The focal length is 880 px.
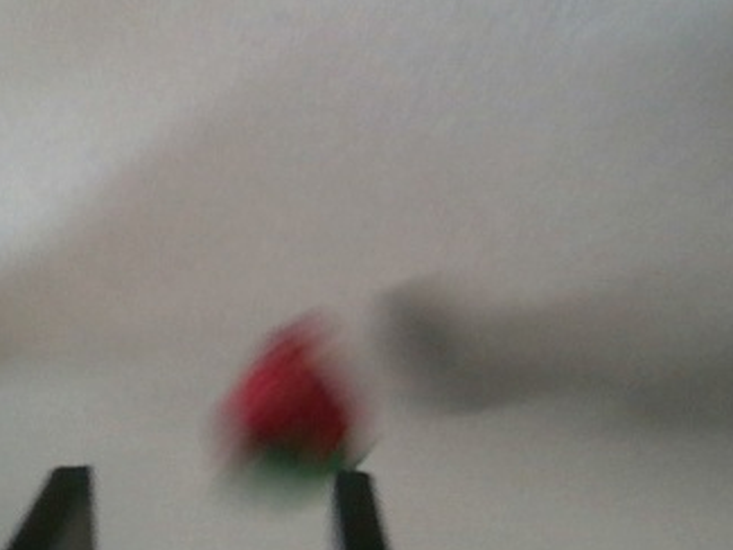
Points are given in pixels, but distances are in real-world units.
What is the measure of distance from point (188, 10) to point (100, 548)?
0.667ft

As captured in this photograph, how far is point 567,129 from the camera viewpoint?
0.192 metres

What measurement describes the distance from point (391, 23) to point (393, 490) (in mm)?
127

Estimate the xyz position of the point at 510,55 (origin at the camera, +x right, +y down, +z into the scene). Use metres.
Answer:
(0.031, -0.048, 0.191)

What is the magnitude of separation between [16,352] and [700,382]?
223mm

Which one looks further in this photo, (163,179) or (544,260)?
(163,179)

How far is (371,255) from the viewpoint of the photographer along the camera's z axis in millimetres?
226

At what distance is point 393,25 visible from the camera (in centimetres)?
20.1

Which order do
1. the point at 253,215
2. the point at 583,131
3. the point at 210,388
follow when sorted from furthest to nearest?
the point at 210,388 → the point at 253,215 → the point at 583,131

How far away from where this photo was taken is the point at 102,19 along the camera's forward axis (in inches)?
9.31

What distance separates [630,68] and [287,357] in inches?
3.98

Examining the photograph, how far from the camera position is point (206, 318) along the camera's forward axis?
10.15 inches

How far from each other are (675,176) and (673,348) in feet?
0.127

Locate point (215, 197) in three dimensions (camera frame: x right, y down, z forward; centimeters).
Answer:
(-4.3, -2.2, 24.1)

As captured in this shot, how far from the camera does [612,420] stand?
0.695ft

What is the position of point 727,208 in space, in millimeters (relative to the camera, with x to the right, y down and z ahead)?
(72, -14, 184)

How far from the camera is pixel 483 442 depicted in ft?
0.754

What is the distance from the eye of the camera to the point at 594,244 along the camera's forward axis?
19.9 cm

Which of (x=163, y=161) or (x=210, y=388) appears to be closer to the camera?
(x=163, y=161)

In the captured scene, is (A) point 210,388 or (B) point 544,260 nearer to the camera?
(B) point 544,260

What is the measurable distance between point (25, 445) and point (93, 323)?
7.3 cm

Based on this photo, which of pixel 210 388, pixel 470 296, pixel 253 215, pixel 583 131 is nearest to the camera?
pixel 583 131

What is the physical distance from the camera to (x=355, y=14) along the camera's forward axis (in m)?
0.204
